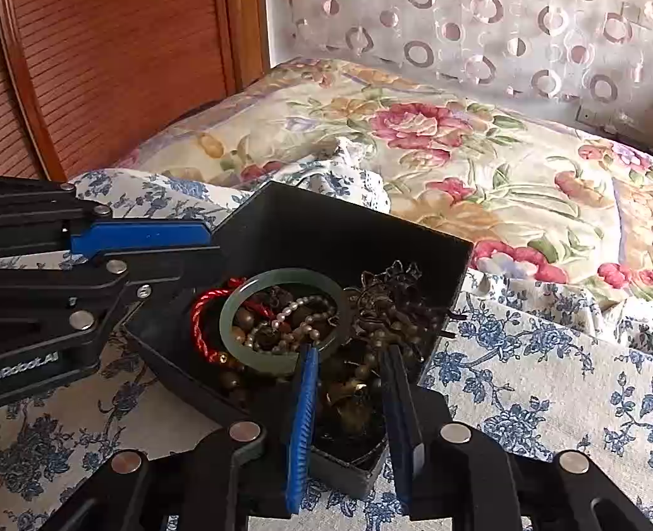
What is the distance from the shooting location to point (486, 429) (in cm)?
17.3

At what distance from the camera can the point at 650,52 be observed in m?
1.08

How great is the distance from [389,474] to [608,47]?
1.94m

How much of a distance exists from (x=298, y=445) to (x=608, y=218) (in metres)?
0.90

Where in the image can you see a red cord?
[195,317]

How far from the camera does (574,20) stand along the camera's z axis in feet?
3.98

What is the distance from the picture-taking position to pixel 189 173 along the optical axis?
776 mm

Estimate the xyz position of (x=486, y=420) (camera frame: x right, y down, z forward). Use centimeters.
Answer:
(8.1, 8.0, 17.7)

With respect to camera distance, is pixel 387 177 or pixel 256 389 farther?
pixel 387 177

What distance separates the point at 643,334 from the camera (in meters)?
0.47

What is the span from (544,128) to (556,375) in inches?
41.52

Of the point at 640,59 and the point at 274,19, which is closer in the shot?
the point at 640,59

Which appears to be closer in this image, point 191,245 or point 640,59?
point 191,245

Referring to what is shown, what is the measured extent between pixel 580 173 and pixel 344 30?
1.52m

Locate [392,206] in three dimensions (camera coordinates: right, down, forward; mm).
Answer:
(124, -112, 727)

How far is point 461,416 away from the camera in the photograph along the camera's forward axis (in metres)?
0.18

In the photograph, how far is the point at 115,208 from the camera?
0.32 m

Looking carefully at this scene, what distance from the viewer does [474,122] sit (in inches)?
39.26

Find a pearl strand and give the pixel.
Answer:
(300,310)
